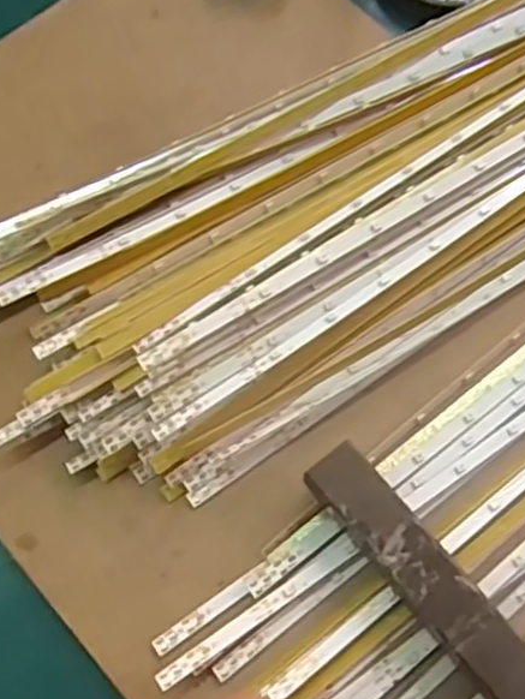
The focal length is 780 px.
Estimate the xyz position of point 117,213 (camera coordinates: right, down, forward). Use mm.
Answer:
(-57, -53, 310)

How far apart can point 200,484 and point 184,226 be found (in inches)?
4.06

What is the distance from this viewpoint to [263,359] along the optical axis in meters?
0.280

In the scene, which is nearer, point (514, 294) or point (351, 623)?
point (351, 623)

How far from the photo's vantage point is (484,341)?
11.82 inches

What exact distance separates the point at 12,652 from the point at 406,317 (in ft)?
0.615

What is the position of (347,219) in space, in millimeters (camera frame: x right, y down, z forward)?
(33, -50, 302)

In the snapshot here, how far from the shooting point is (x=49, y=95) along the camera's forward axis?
0.353 m

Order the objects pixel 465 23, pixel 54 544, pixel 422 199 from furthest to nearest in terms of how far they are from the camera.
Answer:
pixel 465 23, pixel 422 199, pixel 54 544

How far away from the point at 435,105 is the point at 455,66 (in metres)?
0.019

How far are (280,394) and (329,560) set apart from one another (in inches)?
2.49

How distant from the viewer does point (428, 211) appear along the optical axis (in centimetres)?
30.4

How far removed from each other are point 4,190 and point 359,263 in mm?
155

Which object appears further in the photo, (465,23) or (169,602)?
(465,23)

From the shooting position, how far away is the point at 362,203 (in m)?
0.305

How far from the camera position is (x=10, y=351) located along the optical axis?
0.306m

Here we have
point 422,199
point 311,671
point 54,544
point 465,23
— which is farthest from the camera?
point 465,23

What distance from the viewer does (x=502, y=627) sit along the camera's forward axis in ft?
0.795

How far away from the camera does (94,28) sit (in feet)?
1.191

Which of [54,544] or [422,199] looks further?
[422,199]

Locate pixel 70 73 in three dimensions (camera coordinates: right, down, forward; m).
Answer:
(-0.085, -0.121, 0.357)

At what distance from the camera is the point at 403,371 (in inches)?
11.75
